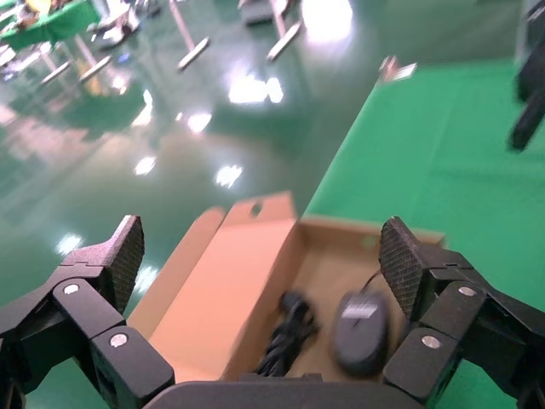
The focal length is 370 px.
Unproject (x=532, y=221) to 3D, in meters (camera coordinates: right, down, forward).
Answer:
(0.293, 0.019, 0.445)

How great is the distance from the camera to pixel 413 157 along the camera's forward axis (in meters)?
0.573

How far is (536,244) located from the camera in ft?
1.387

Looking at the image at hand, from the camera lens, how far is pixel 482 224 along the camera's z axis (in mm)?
459

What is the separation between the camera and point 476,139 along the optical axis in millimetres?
563

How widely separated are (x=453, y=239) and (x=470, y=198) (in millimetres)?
72

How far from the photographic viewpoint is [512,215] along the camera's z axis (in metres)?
0.458

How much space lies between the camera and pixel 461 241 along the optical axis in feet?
1.475

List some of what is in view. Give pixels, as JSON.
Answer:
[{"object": "cord", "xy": [289, 333]}]

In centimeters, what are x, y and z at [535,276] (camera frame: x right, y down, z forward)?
(26.5, 7.3, 39.7)

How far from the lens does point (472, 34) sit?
5.807 ft

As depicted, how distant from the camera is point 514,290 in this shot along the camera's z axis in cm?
38.9
